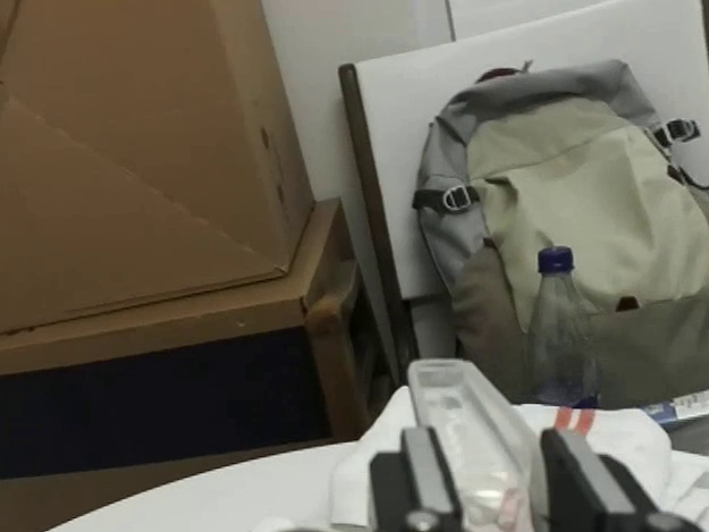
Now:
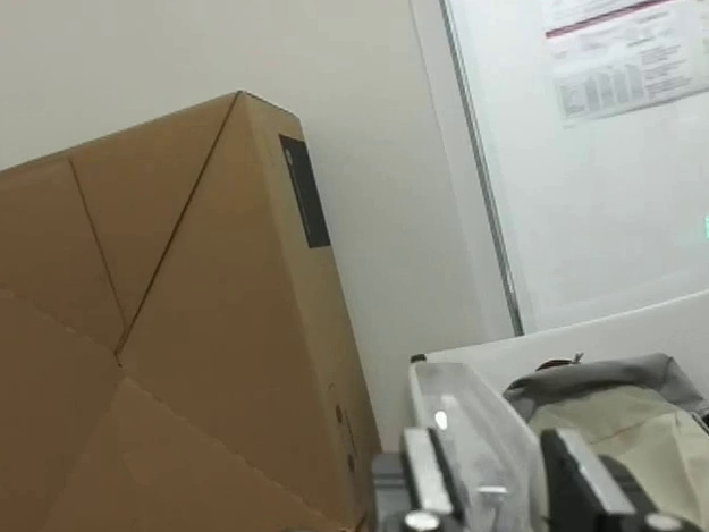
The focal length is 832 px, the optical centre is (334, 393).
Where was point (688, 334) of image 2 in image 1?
[644, 36]
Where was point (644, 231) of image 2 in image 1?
out of view
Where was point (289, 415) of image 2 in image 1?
[206, 141]
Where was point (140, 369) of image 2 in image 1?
[23, 88]
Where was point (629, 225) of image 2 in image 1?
out of view
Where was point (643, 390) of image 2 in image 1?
[593, 103]
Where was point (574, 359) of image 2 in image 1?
[522, 67]
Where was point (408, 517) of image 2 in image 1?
on the gripper
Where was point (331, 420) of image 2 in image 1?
[254, 145]
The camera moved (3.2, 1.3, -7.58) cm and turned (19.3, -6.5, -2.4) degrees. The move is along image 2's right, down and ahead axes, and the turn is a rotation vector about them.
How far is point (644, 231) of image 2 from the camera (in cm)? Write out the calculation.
Same point in image 1: out of view, so can't triangulate
Depth ≈ 210.5 cm
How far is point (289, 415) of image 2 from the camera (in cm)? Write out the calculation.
Same point in image 1: (206, 141)
Lens distortion: small
Without the rotation = (206, 141) rotated by (-19.3, 6.5, 2.4) degrees = (310, 427)
Parallax in x = 310 - 289 = 21 px
Pixels from centre = 310 - 334 = -24 px
Depth = (focal length × move right - pixels from centre × move ahead) / parallax = (832 × 3.2 - (-24) × (-7.58)) / 21 = (2662.4 - 181.92) / 21 = 2480.48 / 21 = 118.1 cm
